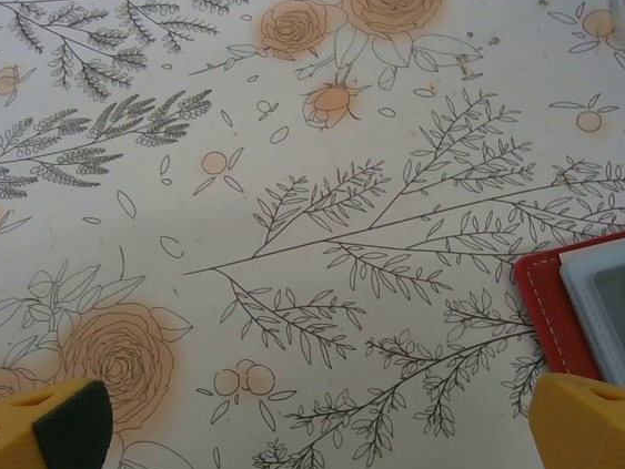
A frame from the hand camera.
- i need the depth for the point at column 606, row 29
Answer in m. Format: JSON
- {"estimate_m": 0.162}
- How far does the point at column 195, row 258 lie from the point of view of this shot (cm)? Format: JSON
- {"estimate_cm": 15.0}
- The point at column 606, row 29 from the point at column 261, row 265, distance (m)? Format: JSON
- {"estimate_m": 0.154}
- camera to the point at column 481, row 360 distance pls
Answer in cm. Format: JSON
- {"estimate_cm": 13.2}
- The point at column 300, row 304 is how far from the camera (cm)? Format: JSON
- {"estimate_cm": 14.2}
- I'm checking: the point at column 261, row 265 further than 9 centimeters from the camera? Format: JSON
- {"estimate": true}
